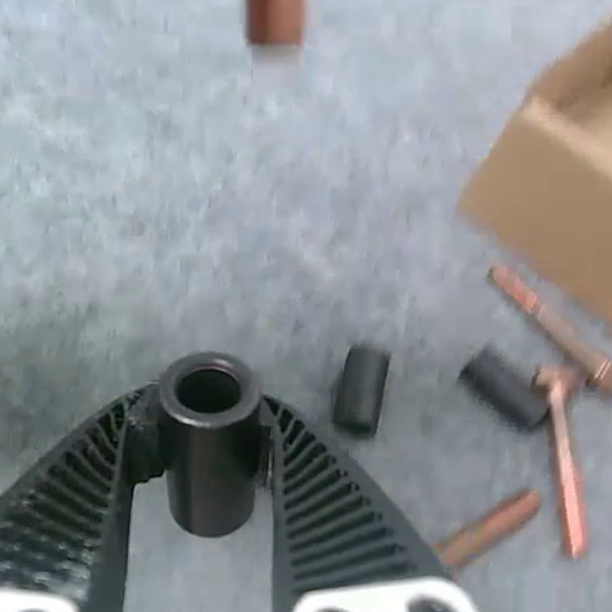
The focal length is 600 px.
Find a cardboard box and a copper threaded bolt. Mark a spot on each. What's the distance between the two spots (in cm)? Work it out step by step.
Cardboard box: at (568, 186), depth ≈ 26.3 cm
Copper threaded bolt: at (558, 381), depth ≈ 25.7 cm
Difference in the image plane ≈ 8.4 cm
Depth difference = 26.3 - 25.7 = 0.6 cm
Total distance = √(difference in the image plane² + depth difference²) = √(8.4² + 0.6²) = 8.4 cm
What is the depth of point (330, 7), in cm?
38.7
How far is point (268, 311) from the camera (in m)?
0.27
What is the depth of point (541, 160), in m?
0.27
